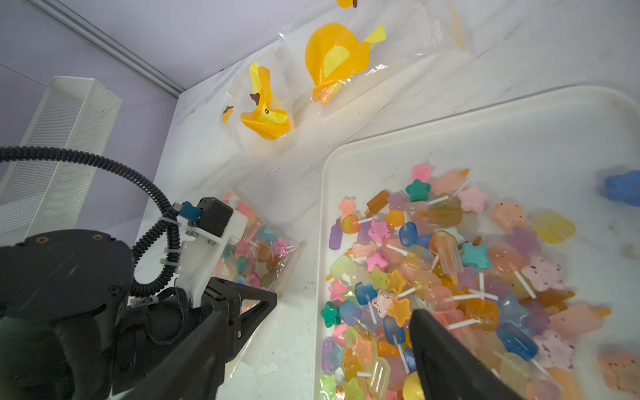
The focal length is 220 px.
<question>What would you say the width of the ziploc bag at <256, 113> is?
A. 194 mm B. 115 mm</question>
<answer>B. 115 mm</answer>
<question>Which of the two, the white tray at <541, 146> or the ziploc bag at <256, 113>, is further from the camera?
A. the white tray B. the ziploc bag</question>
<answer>B. the ziploc bag</answer>
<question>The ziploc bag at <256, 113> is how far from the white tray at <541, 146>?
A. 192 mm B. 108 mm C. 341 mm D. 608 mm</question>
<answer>C. 341 mm</answer>
